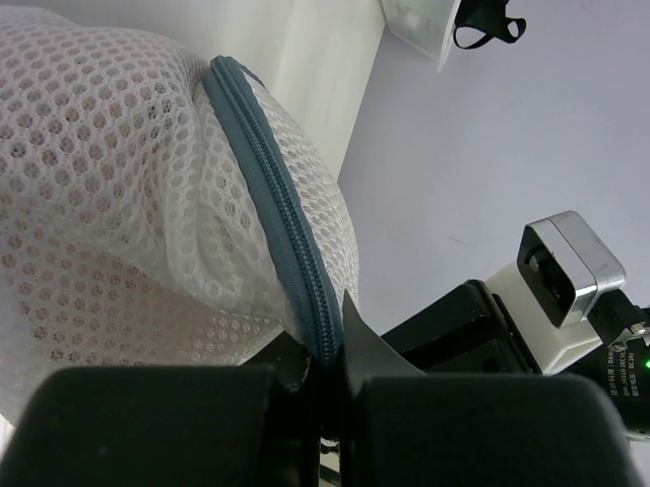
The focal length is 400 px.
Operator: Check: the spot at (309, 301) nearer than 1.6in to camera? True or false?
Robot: false
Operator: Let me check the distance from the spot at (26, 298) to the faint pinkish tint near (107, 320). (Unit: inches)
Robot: around 0.8in
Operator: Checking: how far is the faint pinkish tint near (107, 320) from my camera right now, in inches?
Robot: around 4.6in
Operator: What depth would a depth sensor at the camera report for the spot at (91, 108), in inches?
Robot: around 3.9in
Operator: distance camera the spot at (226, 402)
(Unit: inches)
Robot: around 1.3in
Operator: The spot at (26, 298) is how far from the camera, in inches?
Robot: around 4.2in
